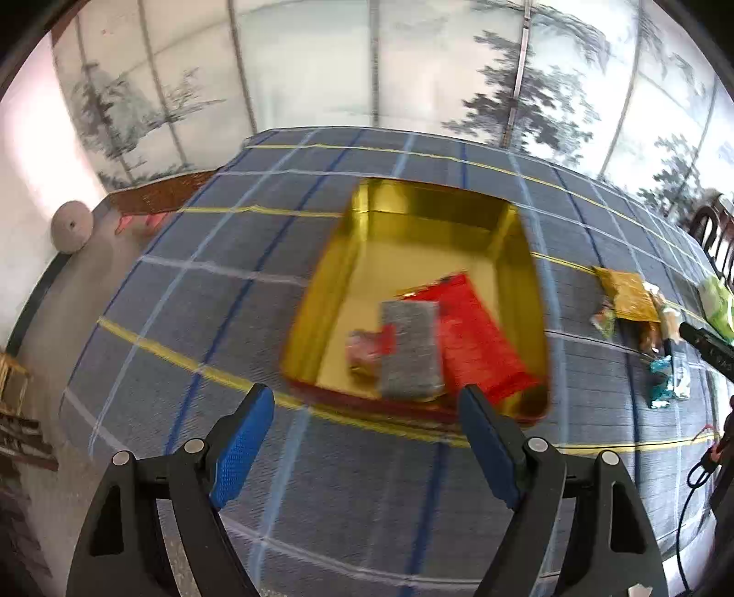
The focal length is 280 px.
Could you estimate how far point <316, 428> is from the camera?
approximately 18.8 centimeters
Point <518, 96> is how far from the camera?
approximately 63.4 centimeters
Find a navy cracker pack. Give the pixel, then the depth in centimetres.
no navy cracker pack in view
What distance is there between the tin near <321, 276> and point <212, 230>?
approximately 21.6 centimeters
